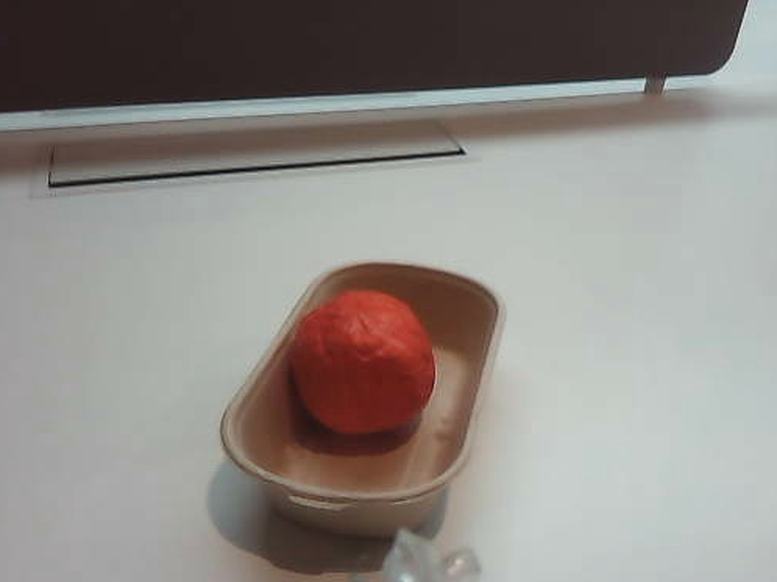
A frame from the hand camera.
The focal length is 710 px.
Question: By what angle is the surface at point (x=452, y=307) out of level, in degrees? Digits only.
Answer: 74

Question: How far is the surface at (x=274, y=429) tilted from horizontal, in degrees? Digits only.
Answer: 74

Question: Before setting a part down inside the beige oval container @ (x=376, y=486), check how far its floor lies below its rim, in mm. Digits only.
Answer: 48

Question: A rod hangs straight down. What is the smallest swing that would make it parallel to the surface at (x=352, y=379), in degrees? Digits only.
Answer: 15

